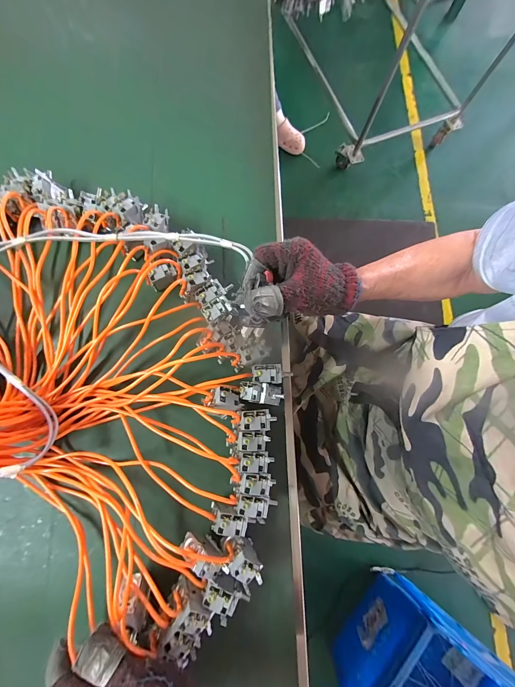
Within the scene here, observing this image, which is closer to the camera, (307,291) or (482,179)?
(307,291)

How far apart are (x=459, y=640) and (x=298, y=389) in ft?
2.79

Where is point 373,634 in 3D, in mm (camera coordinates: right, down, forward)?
(348, 885, 817)

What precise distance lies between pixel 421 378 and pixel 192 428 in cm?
29.2

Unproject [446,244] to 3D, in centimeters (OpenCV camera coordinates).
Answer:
(23.9, -12.3, 36.6)

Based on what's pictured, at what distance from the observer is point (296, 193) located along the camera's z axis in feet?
4.34

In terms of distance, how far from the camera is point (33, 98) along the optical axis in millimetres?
524

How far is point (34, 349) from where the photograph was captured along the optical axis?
37.5 cm

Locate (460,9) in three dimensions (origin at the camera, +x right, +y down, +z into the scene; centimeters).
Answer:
(98.5, -162.4, 145.5)

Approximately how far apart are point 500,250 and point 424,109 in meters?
1.53

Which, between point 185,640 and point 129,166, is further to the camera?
point 129,166

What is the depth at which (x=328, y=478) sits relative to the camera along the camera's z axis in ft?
1.39

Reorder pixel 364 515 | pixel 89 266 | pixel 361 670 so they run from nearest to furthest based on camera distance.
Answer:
pixel 89 266 → pixel 364 515 → pixel 361 670

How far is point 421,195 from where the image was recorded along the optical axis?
138.7 centimetres

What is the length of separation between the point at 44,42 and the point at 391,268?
689 mm

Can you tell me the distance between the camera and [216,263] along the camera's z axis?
1.366 feet

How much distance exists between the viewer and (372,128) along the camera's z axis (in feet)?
4.32

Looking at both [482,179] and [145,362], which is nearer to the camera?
[145,362]

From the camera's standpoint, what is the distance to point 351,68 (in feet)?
4.39

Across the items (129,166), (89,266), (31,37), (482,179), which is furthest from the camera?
(482,179)

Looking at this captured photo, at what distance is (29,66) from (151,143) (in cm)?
23.6

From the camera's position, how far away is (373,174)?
4.448ft

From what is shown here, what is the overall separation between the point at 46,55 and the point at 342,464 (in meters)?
0.87
